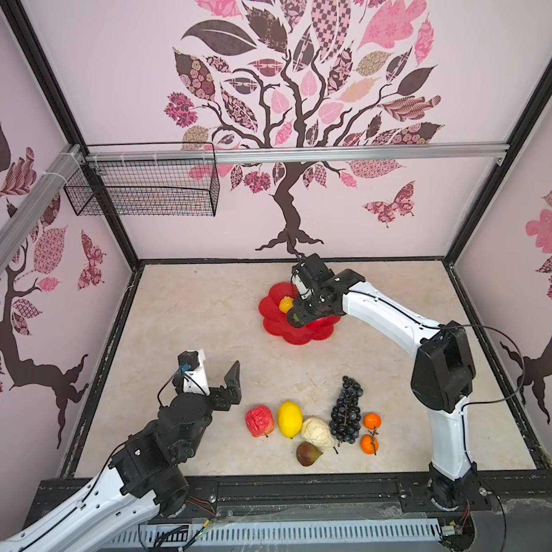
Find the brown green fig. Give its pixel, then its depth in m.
(307, 453), 0.773 m
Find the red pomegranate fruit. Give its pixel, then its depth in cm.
(260, 420), 80.7 cm
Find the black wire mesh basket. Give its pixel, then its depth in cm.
(139, 177), 95.2 cm
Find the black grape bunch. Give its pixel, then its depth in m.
(345, 417), 0.841 m
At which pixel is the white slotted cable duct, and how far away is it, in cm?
(426, 533), 71.2 cm
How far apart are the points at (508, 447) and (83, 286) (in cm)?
122.1
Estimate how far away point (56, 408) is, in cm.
85.1
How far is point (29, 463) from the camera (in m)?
0.662
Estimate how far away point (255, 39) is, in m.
0.752
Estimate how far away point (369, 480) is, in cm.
78.4
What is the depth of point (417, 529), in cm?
71.9
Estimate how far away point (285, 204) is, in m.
1.115
